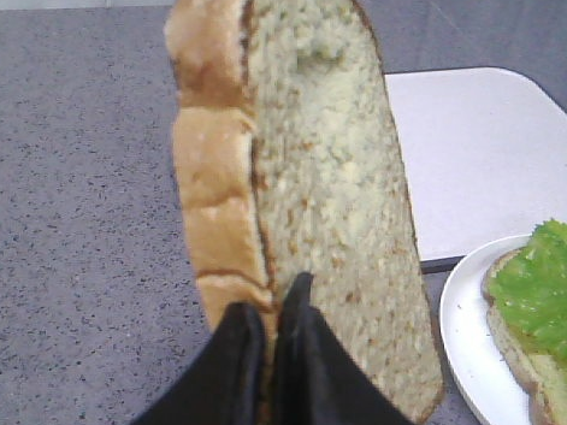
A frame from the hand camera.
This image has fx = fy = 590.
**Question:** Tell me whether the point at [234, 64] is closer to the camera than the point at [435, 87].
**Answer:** yes

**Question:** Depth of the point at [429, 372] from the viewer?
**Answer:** approximately 205 millimeters

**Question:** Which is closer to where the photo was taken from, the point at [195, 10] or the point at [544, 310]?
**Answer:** the point at [195, 10]

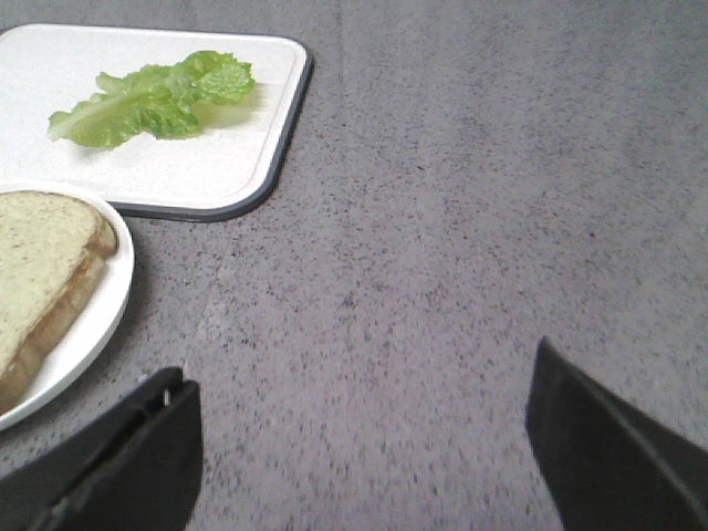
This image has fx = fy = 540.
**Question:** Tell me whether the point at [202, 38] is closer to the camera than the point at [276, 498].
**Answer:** no

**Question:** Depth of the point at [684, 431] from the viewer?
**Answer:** approximately 274 millimeters

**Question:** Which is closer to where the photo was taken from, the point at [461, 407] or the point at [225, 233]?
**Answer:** the point at [461, 407]

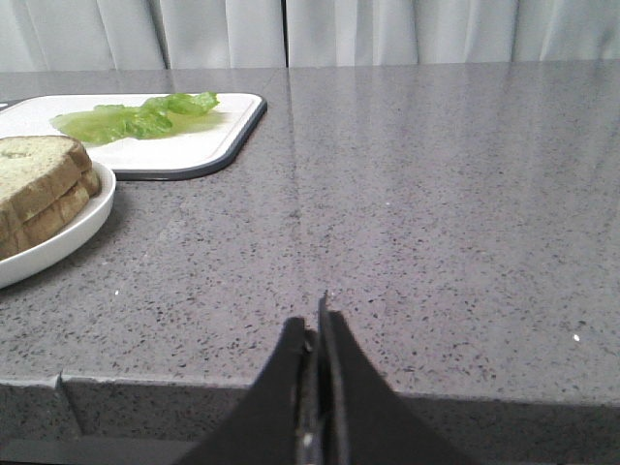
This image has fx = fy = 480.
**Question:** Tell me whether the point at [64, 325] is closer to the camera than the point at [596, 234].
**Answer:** yes

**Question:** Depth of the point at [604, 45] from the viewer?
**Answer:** approximately 708 millimeters

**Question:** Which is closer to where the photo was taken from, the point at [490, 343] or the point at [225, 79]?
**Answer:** the point at [490, 343]

